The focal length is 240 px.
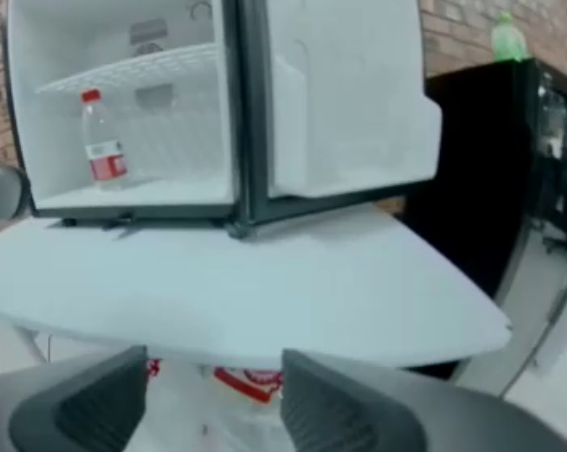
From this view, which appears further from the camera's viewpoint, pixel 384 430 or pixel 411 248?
pixel 411 248

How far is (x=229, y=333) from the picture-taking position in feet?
0.60

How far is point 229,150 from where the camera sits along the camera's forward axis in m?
0.31

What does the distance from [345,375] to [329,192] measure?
0.24m

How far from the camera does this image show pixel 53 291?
189 mm

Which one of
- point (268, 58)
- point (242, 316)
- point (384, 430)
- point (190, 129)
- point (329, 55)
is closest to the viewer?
point (384, 430)

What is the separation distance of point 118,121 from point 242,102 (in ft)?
1.31

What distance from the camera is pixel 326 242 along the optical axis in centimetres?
34.4

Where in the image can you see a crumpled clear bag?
(234,419)

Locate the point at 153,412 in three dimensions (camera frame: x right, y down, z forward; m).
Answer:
(-0.234, 0.378, 0.359)

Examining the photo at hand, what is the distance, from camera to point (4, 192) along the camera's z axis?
5.2 cm

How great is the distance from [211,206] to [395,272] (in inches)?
9.86

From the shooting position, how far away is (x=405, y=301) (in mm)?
233

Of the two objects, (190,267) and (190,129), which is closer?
(190,267)

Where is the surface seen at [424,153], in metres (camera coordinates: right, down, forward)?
(0.254, -0.126, 0.422)

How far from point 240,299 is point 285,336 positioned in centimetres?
6.0

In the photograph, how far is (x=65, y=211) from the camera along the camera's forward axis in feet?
1.03

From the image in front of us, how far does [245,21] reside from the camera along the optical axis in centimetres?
21.5
